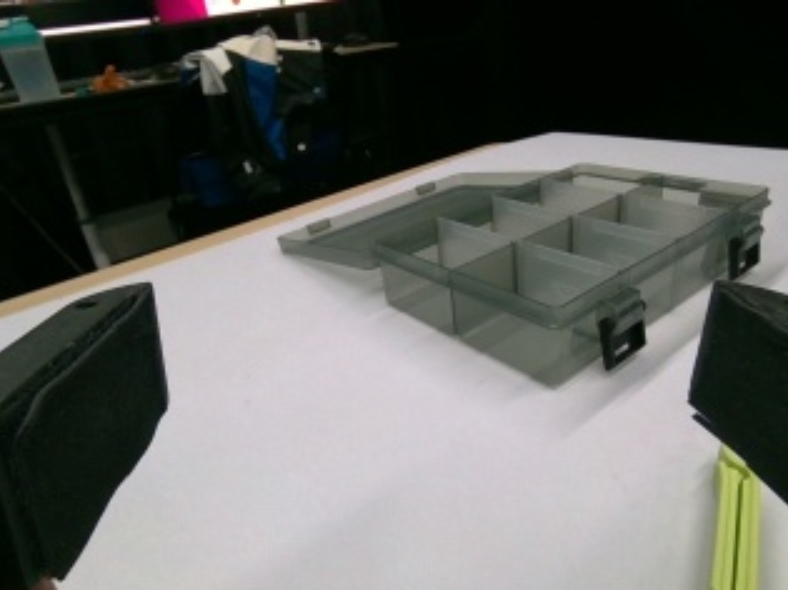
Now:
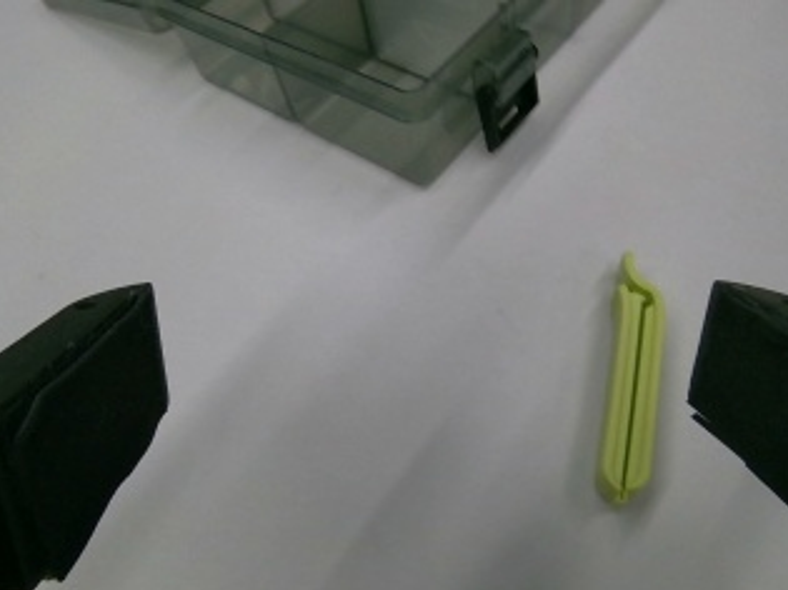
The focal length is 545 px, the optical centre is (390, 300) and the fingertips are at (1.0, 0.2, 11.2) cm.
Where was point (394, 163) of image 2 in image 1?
[530, 368]
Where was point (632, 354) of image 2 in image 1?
[733, 511]
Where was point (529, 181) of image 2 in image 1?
[639, 394]
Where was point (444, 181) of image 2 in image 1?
[569, 386]
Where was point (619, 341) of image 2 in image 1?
[720, 502]
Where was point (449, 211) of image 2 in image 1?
[573, 405]
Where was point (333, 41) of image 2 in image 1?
[491, 290]
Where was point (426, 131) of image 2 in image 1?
[560, 347]
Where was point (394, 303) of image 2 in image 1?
[524, 459]
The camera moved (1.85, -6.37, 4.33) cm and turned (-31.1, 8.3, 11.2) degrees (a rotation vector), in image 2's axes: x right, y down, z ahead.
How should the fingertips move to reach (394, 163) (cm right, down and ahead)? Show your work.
Same point in image 1: (530, 368)
Lens distortion: small
Without the rotation = (530, 368) rotated by (31.1, -8.3, -11.2) degrees = (437, 37)
Disparity in y = 37 − 163 = -126 px
Pixels from centre = 37 − 300 = -263 px
Depth = (focal length × move down − pixels from centre × move ahead) ÷ disparity = (545 × (-6.37) − (-263) × 4.33) ÷ (-126) = (-3471.65 − (-1138.79)) ÷ (-126) = -2332.86 ÷ (-126) = 18.5 cm
Right of the camera = (x − centre x) × depth ÷ focal length = (394 − 390) × 18.5 ÷ 545 = 0.1 cm
Down from the camera = (y − centre y) × depth ÷ focal length = (163 − 300) × 18.5 ÷ 545 = -4.7 cm
Offset = (right, down, depth) − fingertips = (0.1, -4.7, 18.5) − (1.0, 0.2, 11.2) = (-0.9, -4.9, 7.3) cm
If I closed now, would that point be between the fingertips? no
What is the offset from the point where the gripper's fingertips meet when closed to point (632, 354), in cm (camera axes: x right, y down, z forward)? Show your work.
Same point in image 1: (733, 511)
Lens distortion: small
Without the rotation = (733, 511) rotated by (31.1, -8.3, -11.2) degrees = (627, 145)
Disparity in y = 145 − 354 = -209 px
Pixels from centre = 145 − 300 = -155 px
Depth = (focal length × move down − pixels from centre × move ahead) ÷ disparity = (545 × (-6.37) − (-155) × 4.33) ÷ (-209) = (-3471.65 − (-671.15)) ÷ (-209) = -2800.5 ÷ (-209) = 13.4 cm
Right of the camera = (x − centre x) × depth ÷ focal length = (632 − 390) × 13.4 ÷ 545 = 6.0 cm
Down from the camera = (y − centre y) × depth ÷ focal length = (354 − 300) × 13.4 ÷ 545 = 1.3 cm
Offset = (right, down, depth) − fingertips = (6.0, 1.3, 13.4) − (1.0, 0.2, 11.2) = (5.0, 1.1, 2.2) cm
If I closed now, would that point be between the fingertips? no
